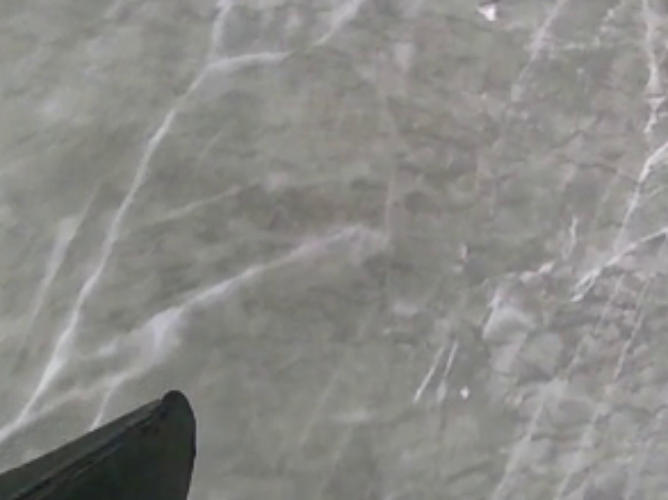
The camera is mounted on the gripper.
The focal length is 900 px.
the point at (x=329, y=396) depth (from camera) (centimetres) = 33
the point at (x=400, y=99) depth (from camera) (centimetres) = 36
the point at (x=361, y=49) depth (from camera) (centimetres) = 35
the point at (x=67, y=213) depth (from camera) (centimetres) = 31
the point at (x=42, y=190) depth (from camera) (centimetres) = 30
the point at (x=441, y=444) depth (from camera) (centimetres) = 35
